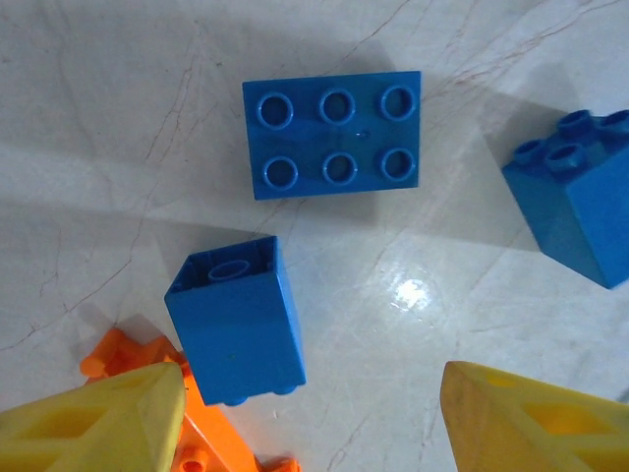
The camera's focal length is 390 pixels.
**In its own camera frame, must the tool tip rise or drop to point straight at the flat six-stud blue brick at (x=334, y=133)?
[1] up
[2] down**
1

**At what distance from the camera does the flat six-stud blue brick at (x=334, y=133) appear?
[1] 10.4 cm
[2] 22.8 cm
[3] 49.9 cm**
1

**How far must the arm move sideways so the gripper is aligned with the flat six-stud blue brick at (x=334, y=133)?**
0.6 cm to the right.

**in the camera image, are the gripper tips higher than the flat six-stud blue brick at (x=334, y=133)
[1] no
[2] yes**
1

